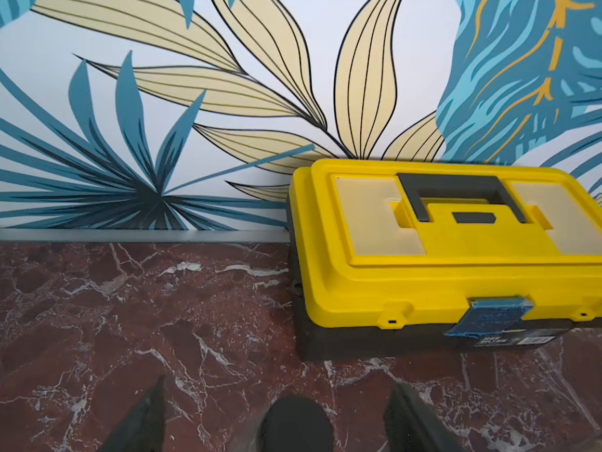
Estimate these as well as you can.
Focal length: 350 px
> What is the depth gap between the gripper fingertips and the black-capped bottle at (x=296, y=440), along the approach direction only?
Projected onto the approach axis, the distance from the fingertips to the black-capped bottle at (x=296, y=440) comes to 0.020 m.
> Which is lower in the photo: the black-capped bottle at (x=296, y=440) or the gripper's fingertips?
The black-capped bottle at (x=296, y=440) is lower in the photo.
